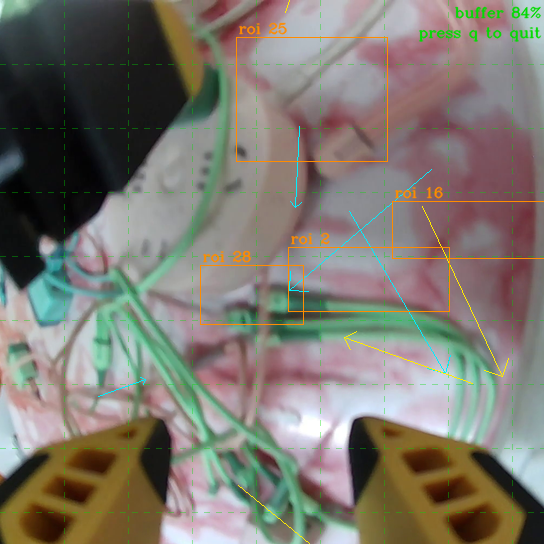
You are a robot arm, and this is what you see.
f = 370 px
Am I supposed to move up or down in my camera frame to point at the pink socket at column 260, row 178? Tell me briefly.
Direction: up.
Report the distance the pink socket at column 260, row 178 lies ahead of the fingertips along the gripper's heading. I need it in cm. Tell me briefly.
Close to 6.7 cm.
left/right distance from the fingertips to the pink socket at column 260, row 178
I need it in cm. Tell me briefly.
I'd say 0.2 cm to the left.
